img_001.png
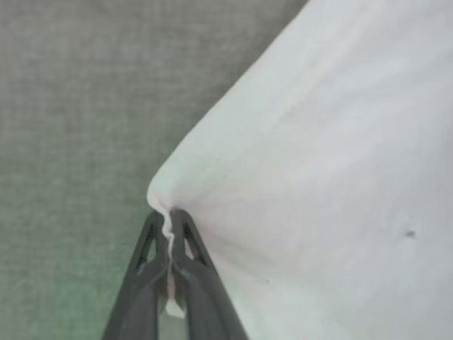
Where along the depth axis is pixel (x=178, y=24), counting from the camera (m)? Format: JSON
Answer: {"answer_m": 0.10}
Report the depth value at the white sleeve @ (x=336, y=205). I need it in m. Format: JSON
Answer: {"answer_m": 0.11}
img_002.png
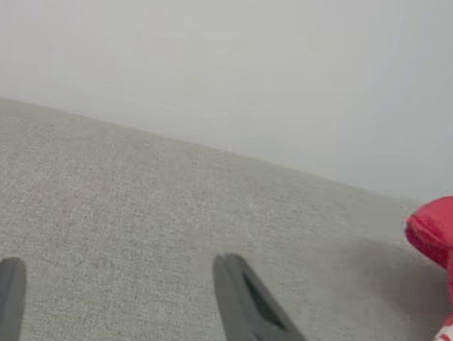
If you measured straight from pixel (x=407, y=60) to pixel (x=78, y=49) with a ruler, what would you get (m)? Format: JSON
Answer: {"answer_m": 0.39}
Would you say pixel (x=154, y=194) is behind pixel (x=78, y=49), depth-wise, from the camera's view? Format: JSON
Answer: {"answer": false}
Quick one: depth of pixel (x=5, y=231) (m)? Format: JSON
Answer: {"answer_m": 0.27}
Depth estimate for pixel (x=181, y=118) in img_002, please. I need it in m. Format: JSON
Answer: {"answer_m": 0.62}
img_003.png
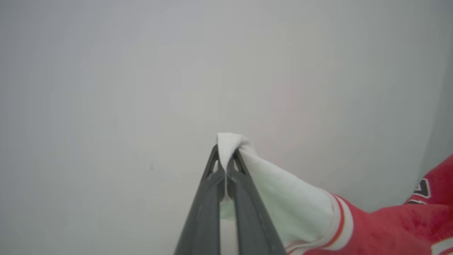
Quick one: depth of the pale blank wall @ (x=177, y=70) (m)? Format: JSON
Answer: {"answer_m": 0.33}
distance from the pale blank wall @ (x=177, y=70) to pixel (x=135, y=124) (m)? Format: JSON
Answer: {"answer_m": 0.13}
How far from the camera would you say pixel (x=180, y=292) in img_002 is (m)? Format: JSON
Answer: {"answer_m": 0.27}
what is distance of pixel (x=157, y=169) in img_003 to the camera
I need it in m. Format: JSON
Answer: {"answer_m": 0.37}
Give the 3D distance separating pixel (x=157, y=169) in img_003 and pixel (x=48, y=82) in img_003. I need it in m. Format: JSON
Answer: {"answer_m": 0.25}
